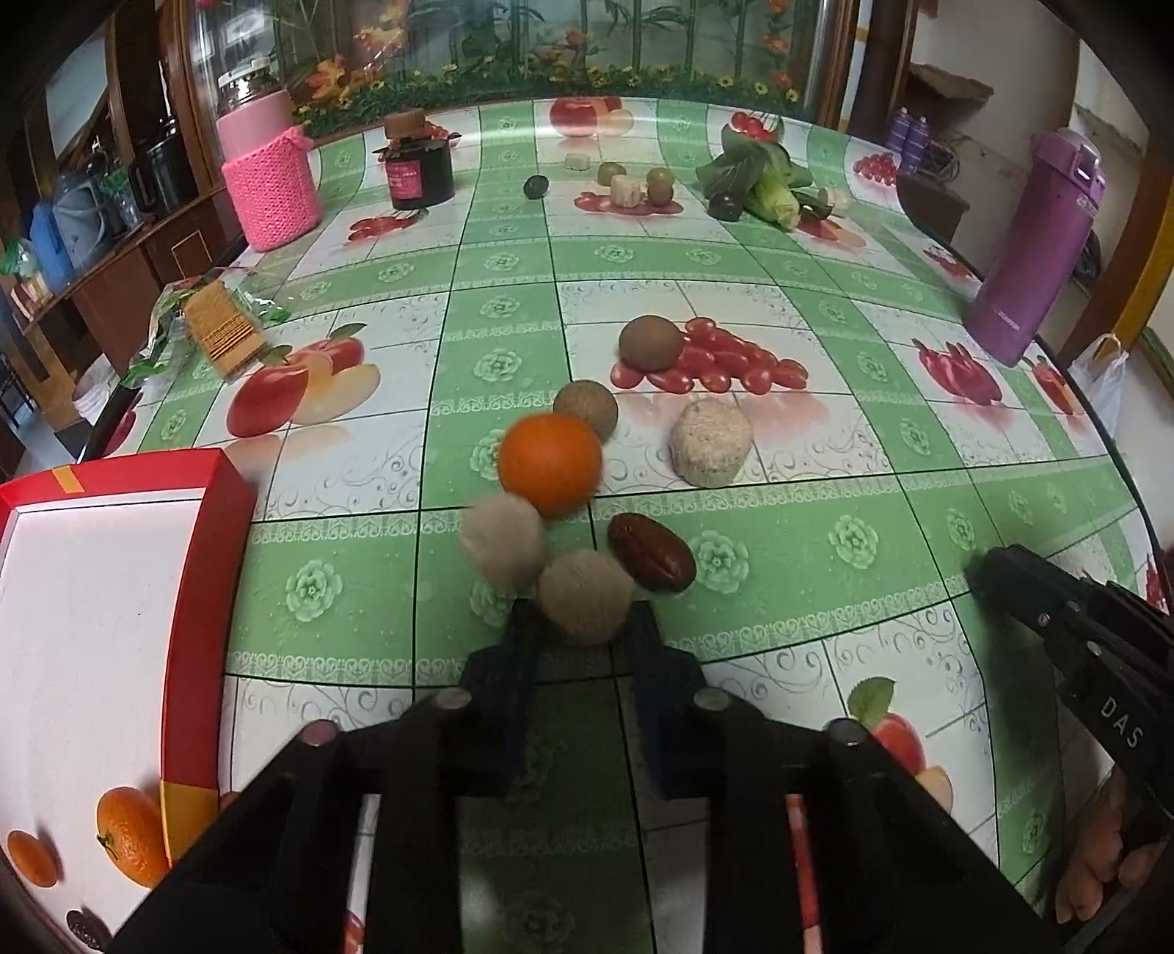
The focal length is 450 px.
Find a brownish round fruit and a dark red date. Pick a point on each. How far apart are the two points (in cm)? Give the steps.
Brownish round fruit: at (585, 410), depth ≈ 14.8 cm
Dark red date: at (652, 551), depth ≈ 13.1 cm
Offset in the image plane ≈ 4.9 cm
Depth offset = 14.8 − 13.1 = 1.7 cm
Distance = √(offset in the image plane² + depth offset²) = √(4.9² + 1.7²) = 5.2 cm
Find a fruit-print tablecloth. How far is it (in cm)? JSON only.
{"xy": [807, 535], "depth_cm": 14.6}
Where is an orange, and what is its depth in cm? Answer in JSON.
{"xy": [551, 464], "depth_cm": 12.8}
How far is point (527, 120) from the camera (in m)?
0.36
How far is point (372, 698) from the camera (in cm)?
11.2
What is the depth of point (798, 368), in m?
0.20
